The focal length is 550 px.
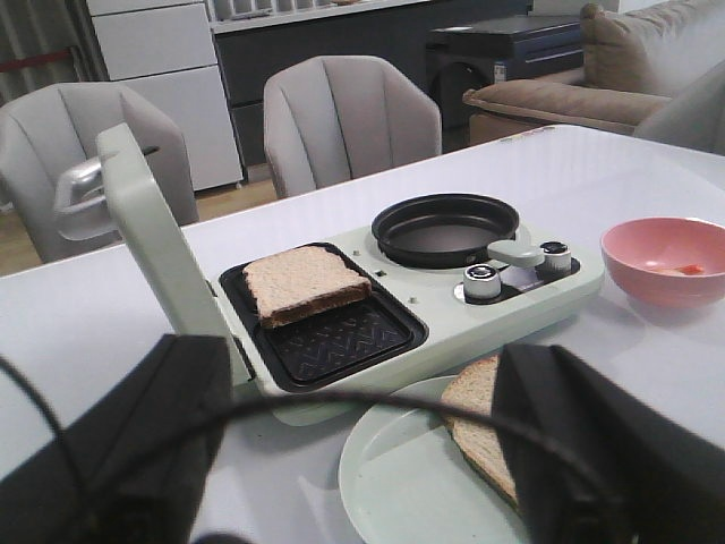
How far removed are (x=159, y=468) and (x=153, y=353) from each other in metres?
0.03

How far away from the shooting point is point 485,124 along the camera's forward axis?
198.6cm

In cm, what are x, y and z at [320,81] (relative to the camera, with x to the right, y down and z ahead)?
(-11.5, -44.0, 147.9)

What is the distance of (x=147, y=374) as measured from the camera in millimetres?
93

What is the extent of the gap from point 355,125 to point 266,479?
1194 mm

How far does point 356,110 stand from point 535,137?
0.54 m

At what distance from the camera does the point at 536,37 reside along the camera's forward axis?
6.879ft

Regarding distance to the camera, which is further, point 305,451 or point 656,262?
point 656,262

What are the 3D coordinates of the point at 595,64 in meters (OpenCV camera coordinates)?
(0.830, -0.654, 2.005)

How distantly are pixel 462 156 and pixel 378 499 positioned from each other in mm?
793

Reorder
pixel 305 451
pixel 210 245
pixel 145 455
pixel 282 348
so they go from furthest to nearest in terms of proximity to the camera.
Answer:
pixel 210 245, pixel 282 348, pixel 305 451, pixel 145 455

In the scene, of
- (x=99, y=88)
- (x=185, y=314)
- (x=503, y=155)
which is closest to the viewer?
(x=185, y=314)

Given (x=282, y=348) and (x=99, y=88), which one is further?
(x=99, y=88)

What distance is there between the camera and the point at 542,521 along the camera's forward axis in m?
0.09

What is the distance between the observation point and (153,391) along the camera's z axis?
0.09m

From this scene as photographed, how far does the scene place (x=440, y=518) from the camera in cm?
37.4

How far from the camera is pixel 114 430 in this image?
0.08m

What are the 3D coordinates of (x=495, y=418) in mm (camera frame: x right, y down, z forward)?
(21, 27, 87)

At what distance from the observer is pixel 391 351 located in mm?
457

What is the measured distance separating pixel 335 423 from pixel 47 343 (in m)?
0.39

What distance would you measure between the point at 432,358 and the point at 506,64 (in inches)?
73.68

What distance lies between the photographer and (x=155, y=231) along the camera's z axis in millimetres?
327

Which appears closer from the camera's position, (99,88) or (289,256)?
(289,256)
